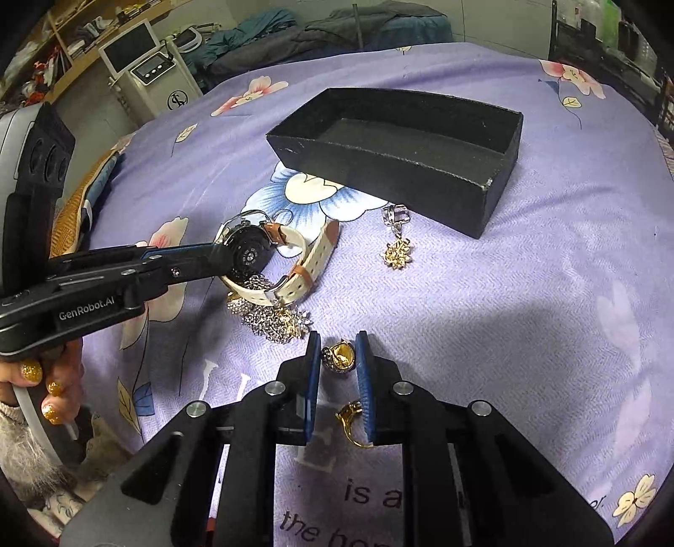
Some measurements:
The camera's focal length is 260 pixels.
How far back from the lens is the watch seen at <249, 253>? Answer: It's roughly 16.7 centimeters from the lens.
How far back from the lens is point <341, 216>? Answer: It's roughly 18.1 centimeters from the lens.
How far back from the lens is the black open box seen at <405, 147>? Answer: It's roughly 19.8 centimeters from the lens.
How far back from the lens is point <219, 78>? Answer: It's roughly 121.7 centimeters from the lens.
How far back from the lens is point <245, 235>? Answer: It's roughly 16.1 centimeters from the lens.
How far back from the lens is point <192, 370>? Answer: It's roughly 15.1 centimeters from the lens.
